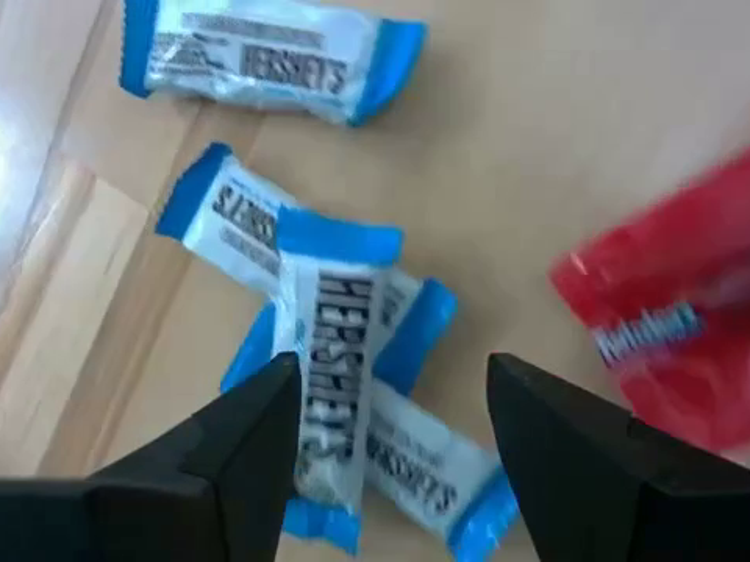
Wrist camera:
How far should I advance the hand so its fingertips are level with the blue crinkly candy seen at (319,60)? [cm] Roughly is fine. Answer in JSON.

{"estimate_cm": 5}

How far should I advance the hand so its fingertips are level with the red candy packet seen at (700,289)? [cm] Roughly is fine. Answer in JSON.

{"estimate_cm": 2}

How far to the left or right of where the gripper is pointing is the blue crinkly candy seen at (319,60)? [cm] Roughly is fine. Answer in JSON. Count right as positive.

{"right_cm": -2}

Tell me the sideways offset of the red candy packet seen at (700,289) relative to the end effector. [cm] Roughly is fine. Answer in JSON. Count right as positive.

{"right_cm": 8}

